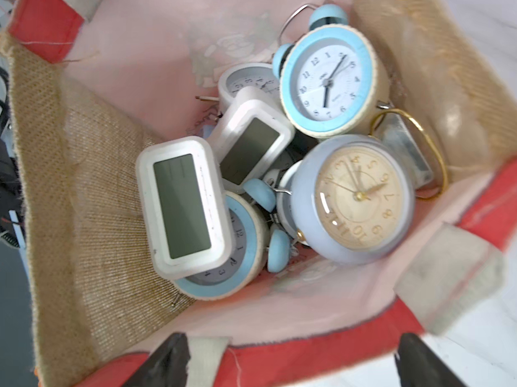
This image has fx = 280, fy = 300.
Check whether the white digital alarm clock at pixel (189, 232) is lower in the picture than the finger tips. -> No.
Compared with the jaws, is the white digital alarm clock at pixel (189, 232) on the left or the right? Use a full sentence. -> Measured against the claw, the white digital alarm clock at pixel (189, 232) lies left.
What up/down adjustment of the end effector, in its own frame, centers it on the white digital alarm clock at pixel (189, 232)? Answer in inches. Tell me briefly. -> Shift 1 inch down.
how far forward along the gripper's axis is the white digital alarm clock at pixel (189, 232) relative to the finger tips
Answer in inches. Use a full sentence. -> The forward distance from the fingertips along the gripper's axis to the white digital alarm clock at pixel (189, 232) is 4 inches.
